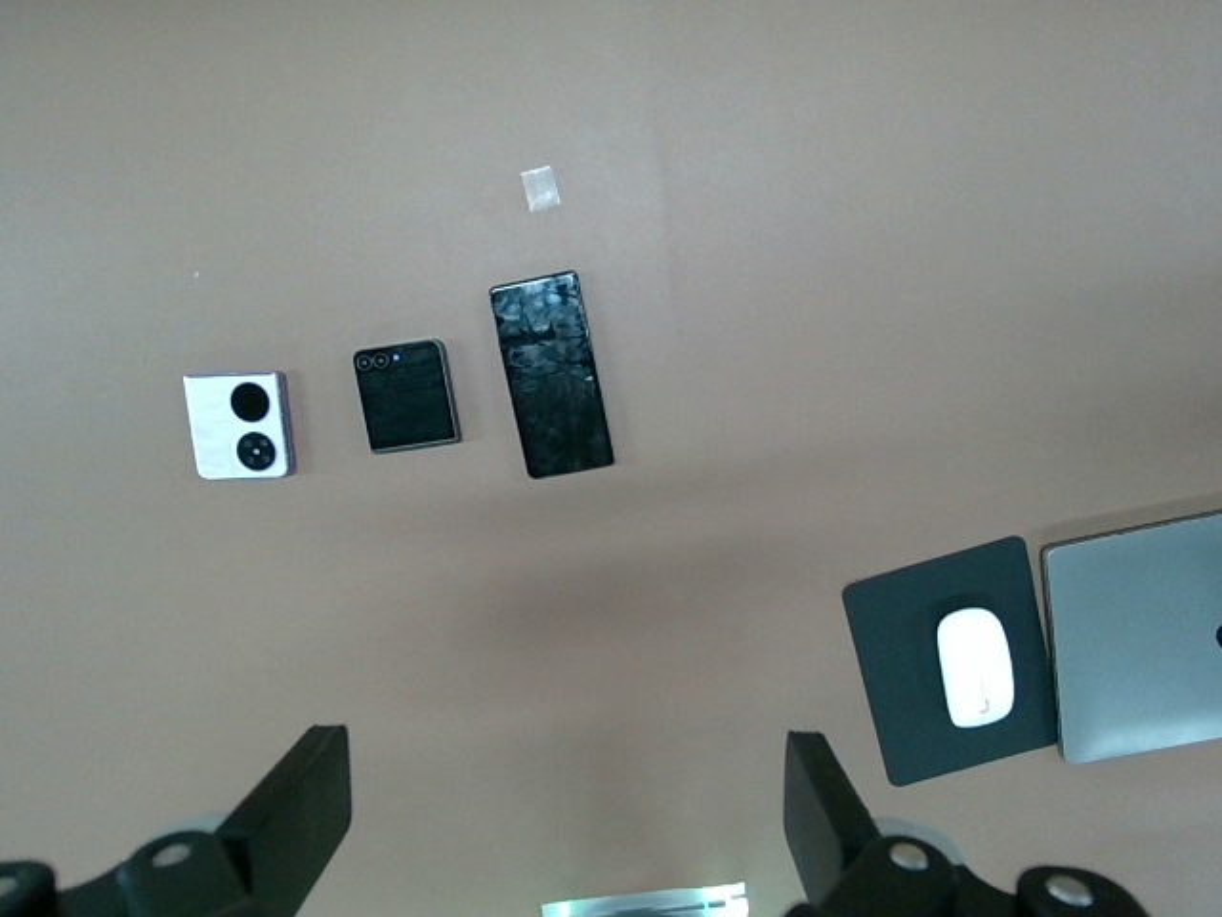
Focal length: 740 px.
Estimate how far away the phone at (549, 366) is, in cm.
58.6
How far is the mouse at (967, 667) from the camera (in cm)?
62.2
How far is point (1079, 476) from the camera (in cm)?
61.5
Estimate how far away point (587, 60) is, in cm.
54.9
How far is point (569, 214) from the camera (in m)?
0.574
